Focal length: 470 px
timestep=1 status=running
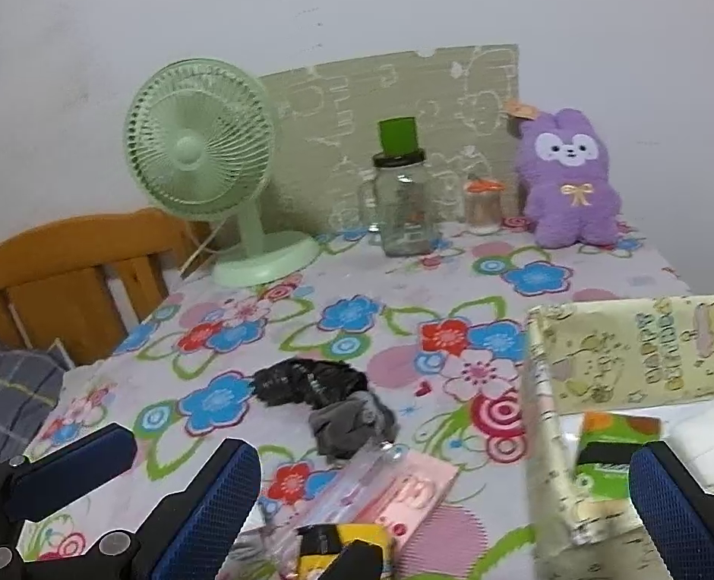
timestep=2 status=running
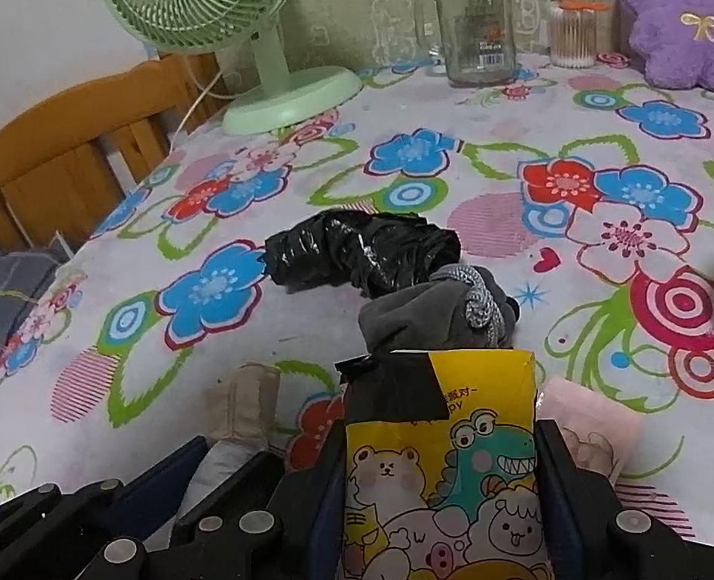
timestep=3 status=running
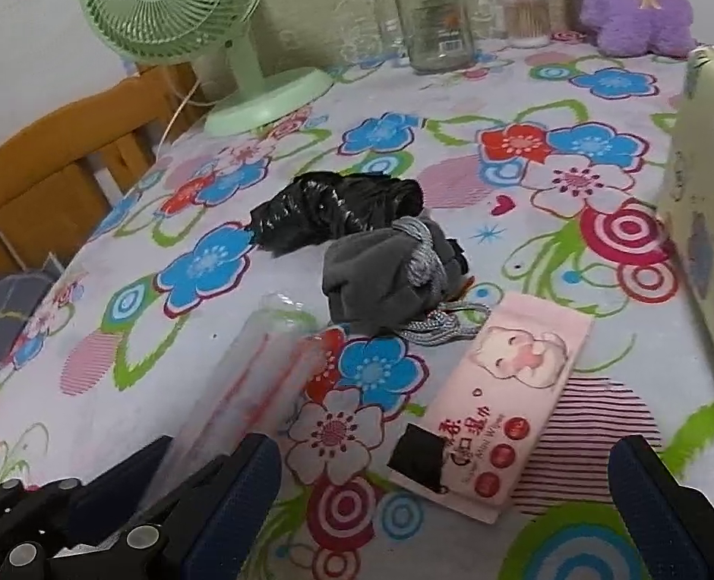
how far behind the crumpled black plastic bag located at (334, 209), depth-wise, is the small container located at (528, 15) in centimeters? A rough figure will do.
From the viewpoint, the small container located at (528, 15) is farther than the crumpled black plastic bag located at (334, 209) by approximately 21 cm.
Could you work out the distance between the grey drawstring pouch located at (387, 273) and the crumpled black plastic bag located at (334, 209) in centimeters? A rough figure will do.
In the real scene, the grey drawstring pouch located at (387, 273) and the crumpled black plastic bag located at (334, 209) are separated by 8 cm, point to point.
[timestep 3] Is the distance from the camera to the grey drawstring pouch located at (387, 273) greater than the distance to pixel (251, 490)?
yes
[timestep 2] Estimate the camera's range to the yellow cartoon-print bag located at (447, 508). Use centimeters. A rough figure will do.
Seen from the camera, the yellow cartoon-print bag located at (447, 508) lies at a depth of 9 cm.
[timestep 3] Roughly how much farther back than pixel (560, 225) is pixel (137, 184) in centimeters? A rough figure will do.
The camera's distance to pixel (137, 184) is greater than its distance to pixel (560, 225) by 28 cm.
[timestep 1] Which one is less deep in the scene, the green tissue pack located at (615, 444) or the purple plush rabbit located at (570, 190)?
In the depth comparison of the green tissue pack located at (615, 444) and the purple plush rabbit located at (570, 190), the closer one is the green tissue pack.
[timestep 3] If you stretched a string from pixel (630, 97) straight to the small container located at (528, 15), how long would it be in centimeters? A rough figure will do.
Measured point to point, pixel (630, 97) and the small container located at (528, 15) are 21 cm apart.
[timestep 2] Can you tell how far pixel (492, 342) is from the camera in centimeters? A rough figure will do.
Along the camera's viewing axis, pixel (492, 342) is 16 cm out.
